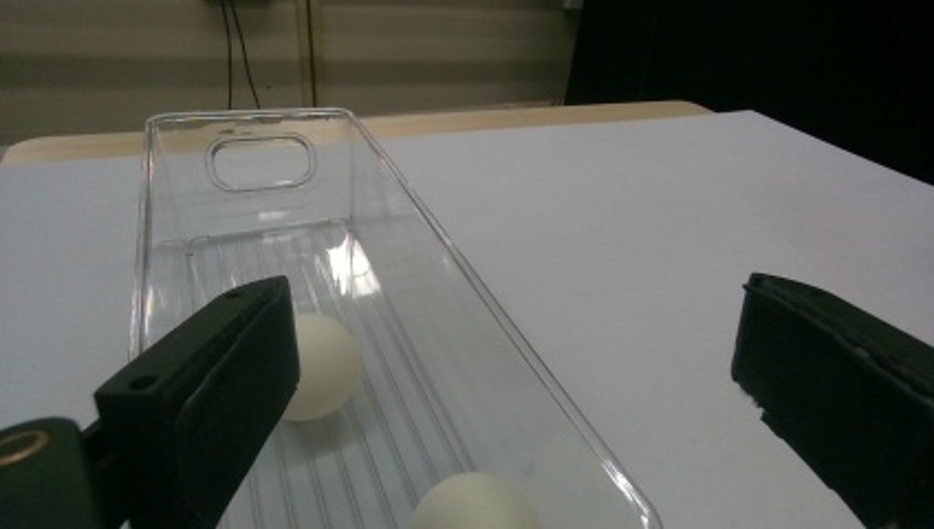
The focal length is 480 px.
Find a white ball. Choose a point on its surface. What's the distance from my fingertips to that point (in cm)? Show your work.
Where the fingertips would meet: pixel (508, 296), depth ~ 11.4 cm
White ball: pixel (329, 353), depth ~ 17.6 cm
Ahead = object depth - fingertip depth = 17.6 - 11.4 = 6.2 cm
Right of the fingertips ~ -6.1 cm
Down from the fingertips ~ 2.5 cm
Total distance = sqrt(ahead**2 + right**2 + down**2) = sqrt(6.2**2 + (-6.1)**2 + 2.5**2) = 9.0 cm
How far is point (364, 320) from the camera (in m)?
0.243
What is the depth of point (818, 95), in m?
0.954
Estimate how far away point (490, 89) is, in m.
1.702
